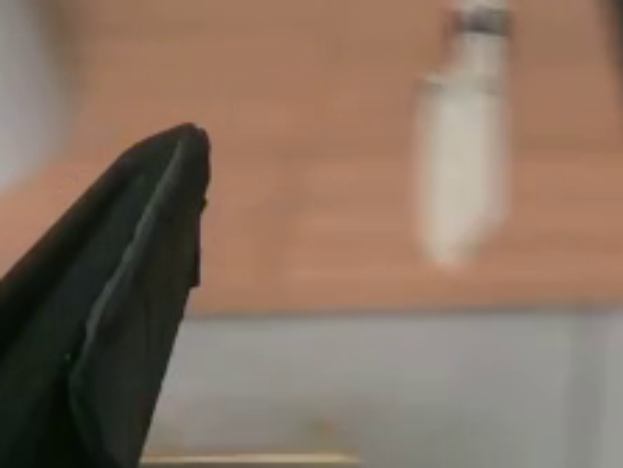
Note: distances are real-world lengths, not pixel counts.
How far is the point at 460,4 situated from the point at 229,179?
22.2 centimetres

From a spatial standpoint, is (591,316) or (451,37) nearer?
(591,316)

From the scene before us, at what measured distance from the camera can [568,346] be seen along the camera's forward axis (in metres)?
0.458

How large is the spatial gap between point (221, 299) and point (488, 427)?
0.601 ft

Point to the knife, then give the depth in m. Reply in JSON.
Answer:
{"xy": [460, 160], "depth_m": 0.467}

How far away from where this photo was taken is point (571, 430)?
1.692ft

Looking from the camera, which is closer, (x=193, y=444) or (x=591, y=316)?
(x=591, y=316)

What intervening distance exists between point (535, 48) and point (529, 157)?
11.2cm

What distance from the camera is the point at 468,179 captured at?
1.492 ft

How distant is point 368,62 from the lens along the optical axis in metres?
0.568

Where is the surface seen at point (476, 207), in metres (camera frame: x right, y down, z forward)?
(0.082, -0.013, 0.439)

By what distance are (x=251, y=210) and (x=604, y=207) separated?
18.1 centimetres

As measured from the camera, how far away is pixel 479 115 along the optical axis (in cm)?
49.0

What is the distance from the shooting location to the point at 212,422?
1.749ft

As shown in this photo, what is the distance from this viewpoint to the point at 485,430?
522 mm

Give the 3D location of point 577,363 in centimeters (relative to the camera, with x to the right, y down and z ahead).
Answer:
(14.1, 7.0, 46.8)

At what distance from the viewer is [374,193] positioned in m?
0.475
